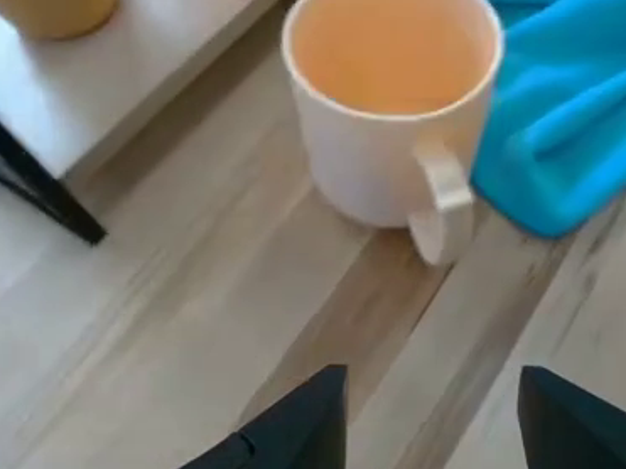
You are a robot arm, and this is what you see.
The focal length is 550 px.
[INFO] lateral move to align with the blue cloth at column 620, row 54: right 12.0 cm
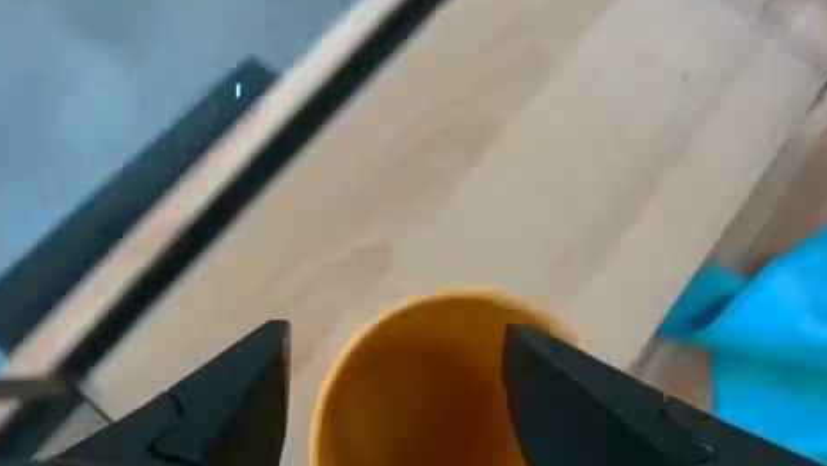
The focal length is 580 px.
[INFO] lateral move to align with the blue cloth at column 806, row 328: right 24.6 cm
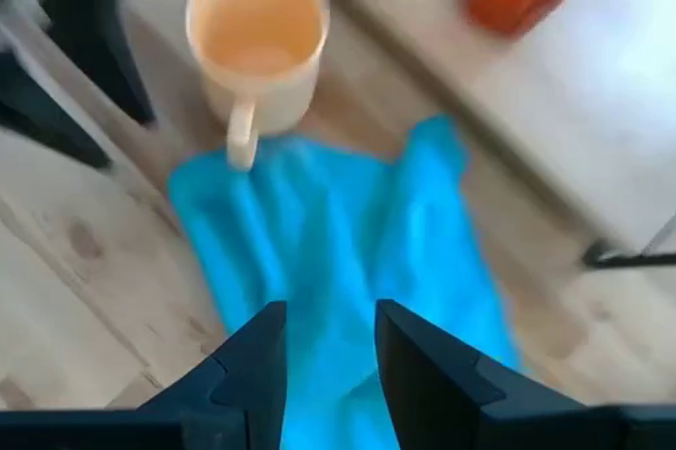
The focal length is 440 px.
[INFO] lateral move to align with the cup at column 255, row 38: left 4.1 cm
